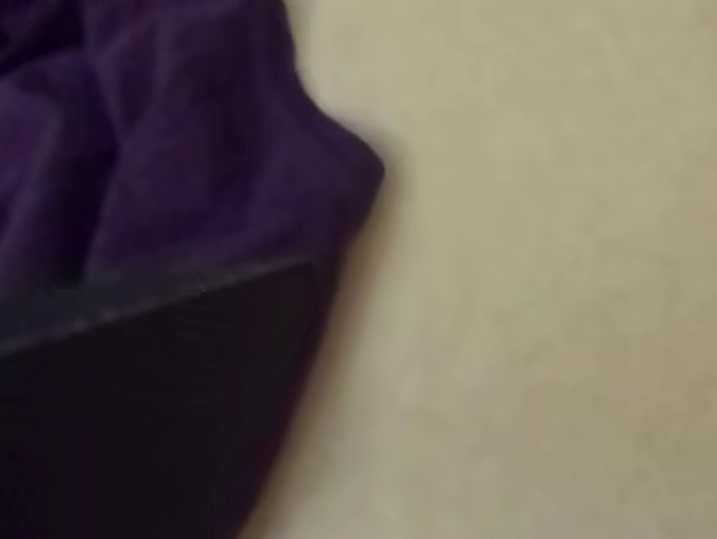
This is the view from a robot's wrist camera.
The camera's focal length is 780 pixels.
What's the depth to the surface at x=390, y=401 in m?
About 0.264 meters.
Checking: how far is the surface at x=270, y=315 from the surface at x=96, y=53 in m?
About 0.260 meters.
Tell me: the surface at x=356, y=336 or the surface at x=170, y=426, which is nearer the camera?
The surface at x=170, y=426.
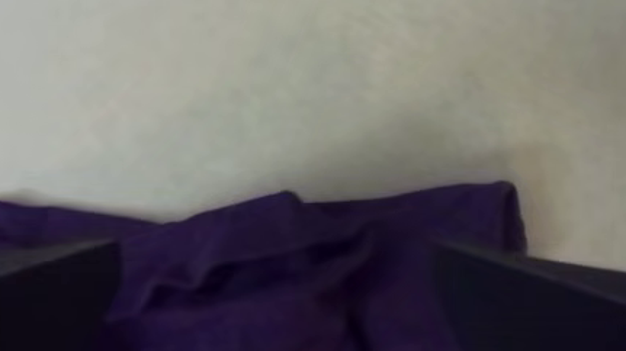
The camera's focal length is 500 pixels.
What's the depth to the surface at x=150, y=105 in m?
About 0.241 meters.
Checking: how far is the surface at x=186, y=18 from the surface at x=421, y=229 in m?
About 0.157 meters.
Tell me: the surface at x=350, y=122 or the surface at x=372, y=305, which is nearer the camera?
The surface at x=372, y=305.
